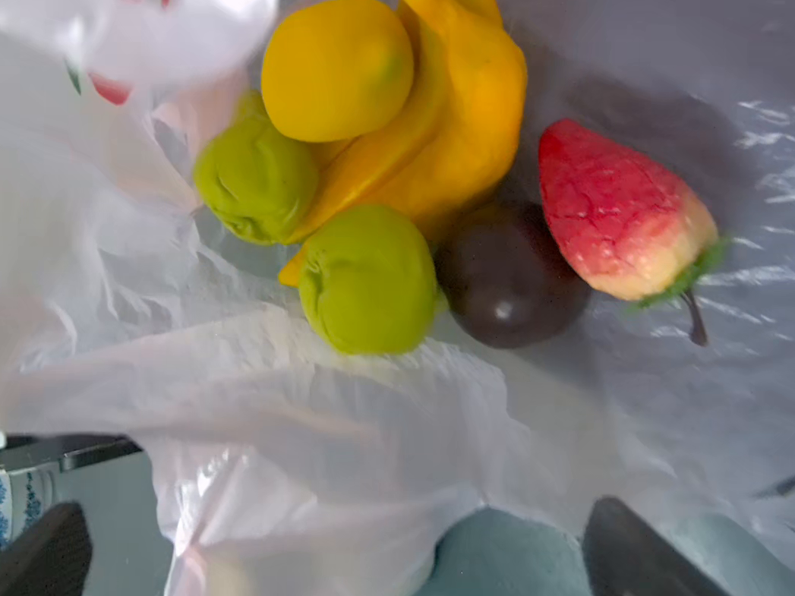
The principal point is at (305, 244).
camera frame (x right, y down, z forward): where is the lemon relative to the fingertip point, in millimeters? [5, -122, 130]
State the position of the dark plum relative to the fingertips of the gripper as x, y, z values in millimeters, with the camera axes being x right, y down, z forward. [74, -37, 112]
